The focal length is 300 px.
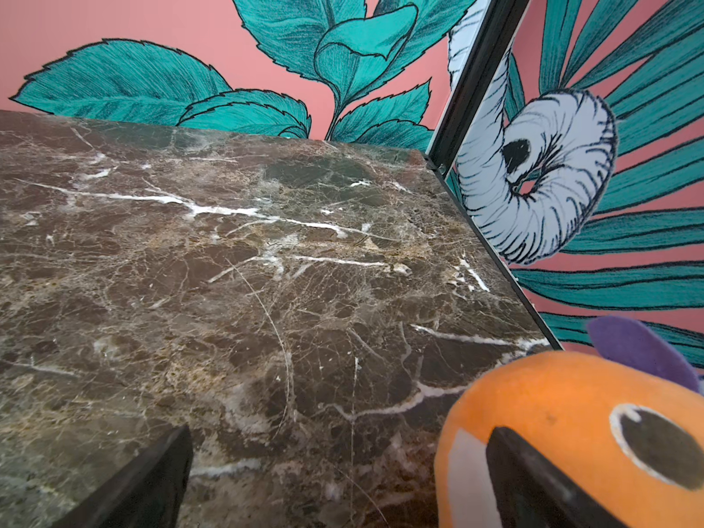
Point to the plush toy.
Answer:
(581,420)

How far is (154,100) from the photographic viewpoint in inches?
14.13

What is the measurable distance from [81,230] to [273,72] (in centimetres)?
27.4

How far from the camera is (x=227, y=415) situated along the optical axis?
0.526 ft

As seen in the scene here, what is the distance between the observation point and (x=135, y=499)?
0.07 m

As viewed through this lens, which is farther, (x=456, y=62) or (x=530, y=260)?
(x=456, y=62)

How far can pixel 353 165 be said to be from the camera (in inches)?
14.68

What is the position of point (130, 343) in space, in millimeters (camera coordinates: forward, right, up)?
(173, -135, -46)

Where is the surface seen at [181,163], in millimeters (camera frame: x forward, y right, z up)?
(299, -175, 96)

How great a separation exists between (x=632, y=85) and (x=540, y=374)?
0.908 feet

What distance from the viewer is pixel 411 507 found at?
0.15 metres

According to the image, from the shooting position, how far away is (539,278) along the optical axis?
341 mm

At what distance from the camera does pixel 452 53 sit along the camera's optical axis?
15.94 inches

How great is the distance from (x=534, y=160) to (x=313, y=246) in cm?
27.1

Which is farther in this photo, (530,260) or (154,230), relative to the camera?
(530,260)

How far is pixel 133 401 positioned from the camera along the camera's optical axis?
0.15 meters

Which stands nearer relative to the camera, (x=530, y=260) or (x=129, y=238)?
(x=129, y=238)

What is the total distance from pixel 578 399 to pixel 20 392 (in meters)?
0.26
